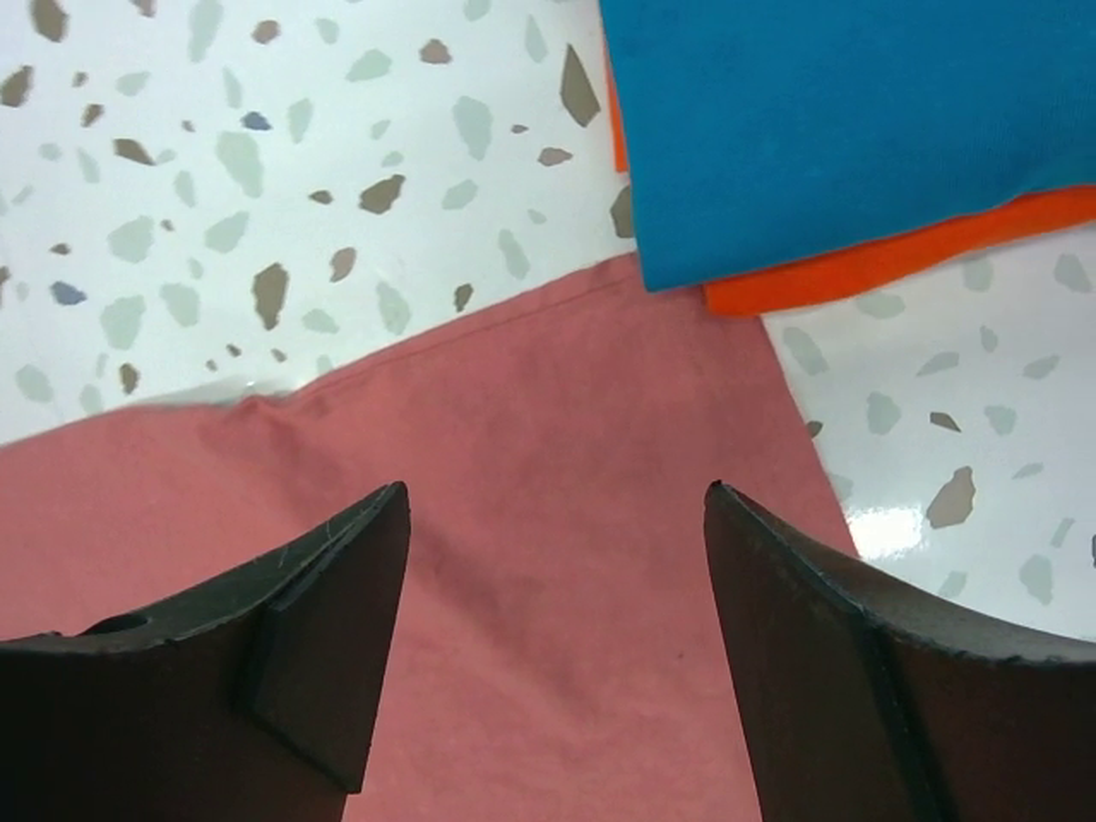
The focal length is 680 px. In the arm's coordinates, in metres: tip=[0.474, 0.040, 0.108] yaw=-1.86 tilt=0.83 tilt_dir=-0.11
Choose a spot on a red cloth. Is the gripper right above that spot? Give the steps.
Red cloth: pixel (557, 428)
Where the gripper would land: (608, 454)
Offset right in the picture ≈ -0.018 m
Offset up in the picture ≈ 0.009 m
Picture right, in the arm's axes = (cos(yaw), sin(yaw)) = (cos(-1.86), sin(-1.86)) = (-0.285, -0.958)
Picture up, in the arm's axes = (-sin(yaw), cos(yaw)) = (0.958, -0.285)
Move = offset right × picture right + offset up × picture up = -0.018 × (-0.285, -0.958) + 0.009 × (0.958, -0.285) = (0.014, 0.015) m
New position = tip + move = (0.474, 0.040) + (0.014, 0.015) = (0.488, 0.055) m
Length of the move = √(0.014² + 0.015²) = 0.021 m
Lined up (within 0.02 m)? 0.021 ≥ 0.02, so no
